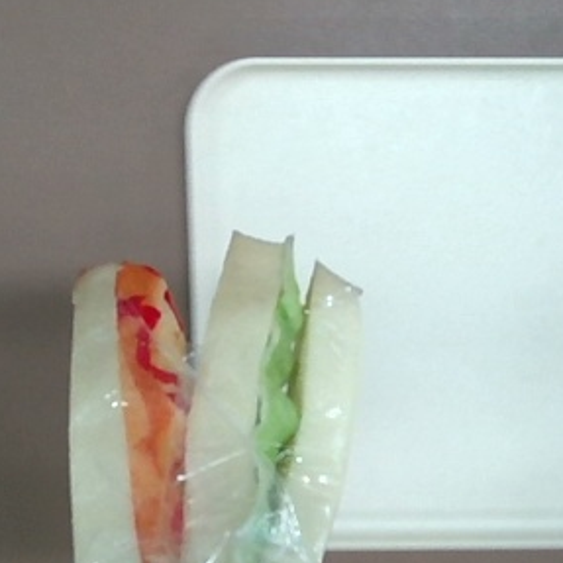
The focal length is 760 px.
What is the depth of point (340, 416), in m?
0.131
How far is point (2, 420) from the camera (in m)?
0.428
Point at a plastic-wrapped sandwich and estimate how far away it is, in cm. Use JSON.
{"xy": [206, 458], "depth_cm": 12.3}
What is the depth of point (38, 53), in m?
0.376
